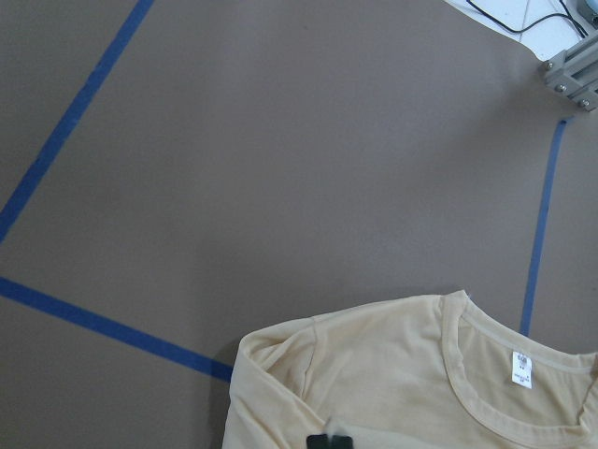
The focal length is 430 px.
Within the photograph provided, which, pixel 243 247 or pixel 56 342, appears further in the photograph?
pixel 243 247

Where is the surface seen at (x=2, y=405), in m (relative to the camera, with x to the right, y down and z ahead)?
(-0.141, 0.085, 0.205)

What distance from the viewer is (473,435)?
0.934 ft

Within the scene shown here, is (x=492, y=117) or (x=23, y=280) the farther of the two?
(x=492, y=117)

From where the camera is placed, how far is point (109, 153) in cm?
25.4

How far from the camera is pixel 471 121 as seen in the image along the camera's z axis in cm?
35.6

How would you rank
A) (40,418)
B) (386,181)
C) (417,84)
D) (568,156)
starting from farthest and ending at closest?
1. (568,156)
2. (417,84)
3. (386,181)
4. (40,418)

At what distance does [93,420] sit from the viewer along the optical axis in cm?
21.6

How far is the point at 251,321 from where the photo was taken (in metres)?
0.25

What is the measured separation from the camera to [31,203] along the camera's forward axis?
0.23 metres

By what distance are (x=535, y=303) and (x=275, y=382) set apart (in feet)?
0.70

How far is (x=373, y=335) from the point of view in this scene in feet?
0.91

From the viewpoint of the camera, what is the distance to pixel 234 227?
0.27 meters

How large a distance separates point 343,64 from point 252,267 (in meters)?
0.17

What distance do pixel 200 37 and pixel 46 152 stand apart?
4.94 inches

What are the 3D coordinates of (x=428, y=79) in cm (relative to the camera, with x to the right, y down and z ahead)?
(10.5, -12.0, 35.4)

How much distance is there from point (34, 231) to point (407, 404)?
0.24m

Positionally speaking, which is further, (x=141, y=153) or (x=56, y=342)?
(x=141, y=153)

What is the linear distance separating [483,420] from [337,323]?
0.12 m

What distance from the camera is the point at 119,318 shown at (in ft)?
0.76

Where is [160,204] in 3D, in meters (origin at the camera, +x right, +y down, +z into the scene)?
(-0.082, -0.013, 0.255)

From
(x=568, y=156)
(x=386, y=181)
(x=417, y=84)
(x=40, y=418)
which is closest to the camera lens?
(x=40, y=418)

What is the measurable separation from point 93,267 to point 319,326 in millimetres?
131
